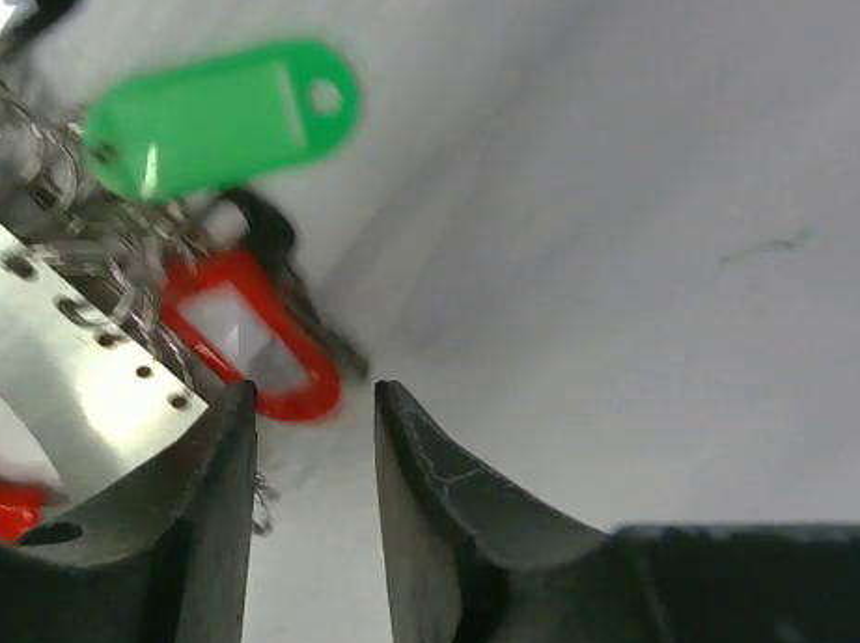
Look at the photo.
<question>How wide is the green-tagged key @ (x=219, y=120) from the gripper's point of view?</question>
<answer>2.2 cm</answer>
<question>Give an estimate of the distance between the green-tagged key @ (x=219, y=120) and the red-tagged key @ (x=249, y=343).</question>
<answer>4.5 cm</answer>
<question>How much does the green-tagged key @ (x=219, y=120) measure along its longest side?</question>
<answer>4.8 cm</answer>
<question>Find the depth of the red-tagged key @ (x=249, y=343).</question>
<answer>14.8 cm</answer>
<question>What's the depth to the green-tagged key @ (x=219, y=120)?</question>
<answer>12.8 cm</answer>
